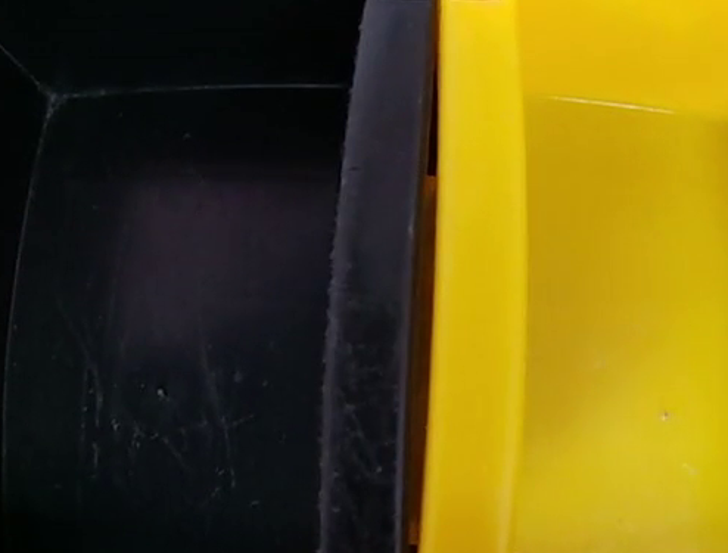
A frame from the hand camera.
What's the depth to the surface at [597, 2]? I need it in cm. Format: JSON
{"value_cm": 11.7}
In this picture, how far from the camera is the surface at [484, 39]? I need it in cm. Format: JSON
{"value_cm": 7.5}
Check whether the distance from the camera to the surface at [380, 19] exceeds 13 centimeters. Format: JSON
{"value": false}
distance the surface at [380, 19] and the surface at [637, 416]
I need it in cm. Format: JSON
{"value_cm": 11.3}
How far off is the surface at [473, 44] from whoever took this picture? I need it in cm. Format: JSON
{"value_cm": 7.5}
